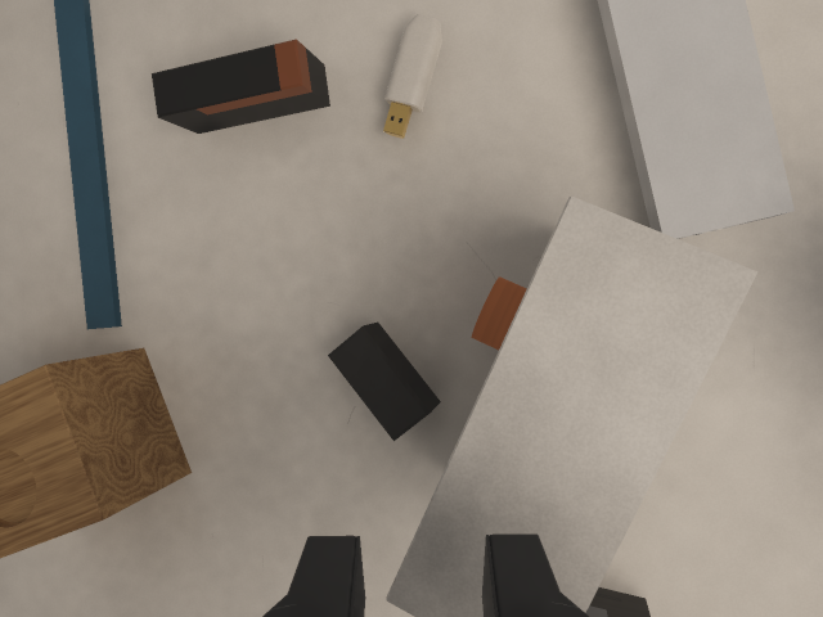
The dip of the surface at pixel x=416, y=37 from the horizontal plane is 0°.
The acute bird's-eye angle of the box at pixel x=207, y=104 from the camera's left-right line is 8°.
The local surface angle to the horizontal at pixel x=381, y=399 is 0°.
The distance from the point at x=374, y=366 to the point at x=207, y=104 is 12 centimetres.
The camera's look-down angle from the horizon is 77°.
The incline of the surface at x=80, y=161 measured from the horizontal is 0°.
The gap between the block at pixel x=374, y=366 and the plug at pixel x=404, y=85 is 8 centimetres.
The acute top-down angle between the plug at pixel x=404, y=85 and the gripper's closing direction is 72°.
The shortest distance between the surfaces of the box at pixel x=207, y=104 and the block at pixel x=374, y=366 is 9 centimetres.
